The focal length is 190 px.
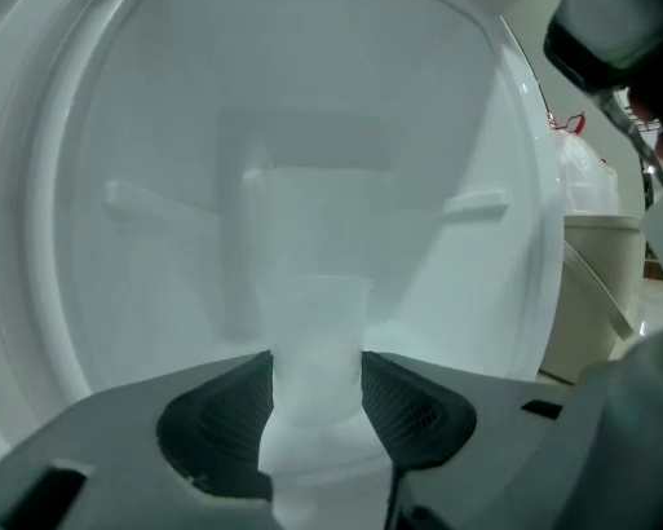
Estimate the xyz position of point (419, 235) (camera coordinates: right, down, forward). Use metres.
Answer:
(0.113, -0.037, 0.238)

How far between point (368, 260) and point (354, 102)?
7.92 inches

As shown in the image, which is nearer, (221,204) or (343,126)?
(221,204)

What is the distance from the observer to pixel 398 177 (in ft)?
0.753

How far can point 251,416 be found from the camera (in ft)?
0.234

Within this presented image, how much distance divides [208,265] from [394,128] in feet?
0.910

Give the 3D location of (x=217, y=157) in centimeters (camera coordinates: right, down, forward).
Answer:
(-11.7, -11.3, 16.7)

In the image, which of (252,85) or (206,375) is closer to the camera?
(206,375)

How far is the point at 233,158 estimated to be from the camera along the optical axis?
0.177m

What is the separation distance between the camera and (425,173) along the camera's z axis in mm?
227

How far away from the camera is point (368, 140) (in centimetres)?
21.6

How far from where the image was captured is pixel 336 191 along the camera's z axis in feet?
0.720

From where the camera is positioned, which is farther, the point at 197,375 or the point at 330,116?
the point at 330,116

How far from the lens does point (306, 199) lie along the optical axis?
0.213 m

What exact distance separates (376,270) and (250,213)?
0.542 feet

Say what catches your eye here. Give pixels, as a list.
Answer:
- translucent white cup (314, 319)

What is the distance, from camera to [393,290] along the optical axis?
0.819 ft

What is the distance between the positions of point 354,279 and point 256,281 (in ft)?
0.383
